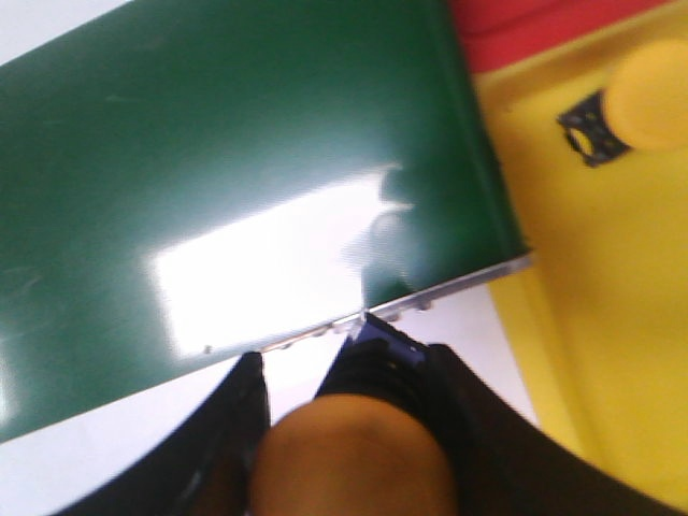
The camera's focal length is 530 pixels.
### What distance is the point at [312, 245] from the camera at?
0.208 m

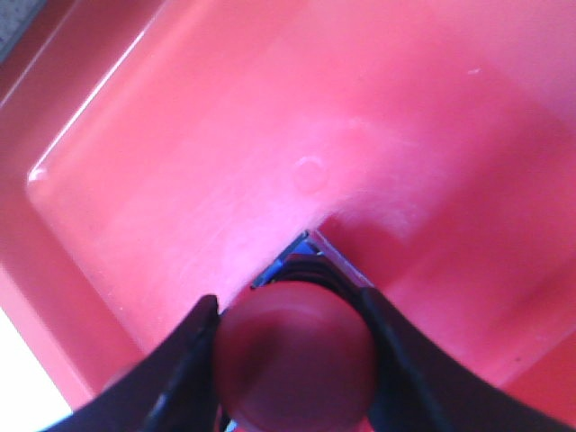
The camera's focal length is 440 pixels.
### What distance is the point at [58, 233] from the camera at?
0.225 m

